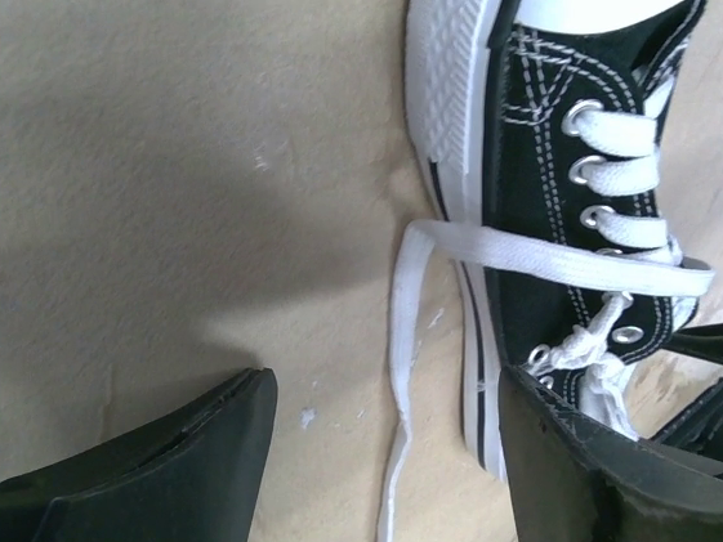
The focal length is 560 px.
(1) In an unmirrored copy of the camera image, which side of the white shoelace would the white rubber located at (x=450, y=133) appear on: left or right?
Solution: left
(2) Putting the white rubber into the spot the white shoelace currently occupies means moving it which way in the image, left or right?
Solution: right
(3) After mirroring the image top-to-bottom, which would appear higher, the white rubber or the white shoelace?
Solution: the white shoelace
